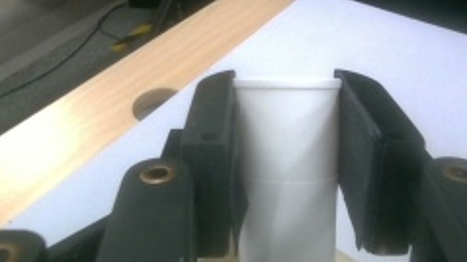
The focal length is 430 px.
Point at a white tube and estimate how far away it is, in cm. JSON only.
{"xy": [288, 120], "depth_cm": 9.1}
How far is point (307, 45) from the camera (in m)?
0.429
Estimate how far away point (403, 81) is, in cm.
38.3
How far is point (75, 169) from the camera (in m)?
0.336
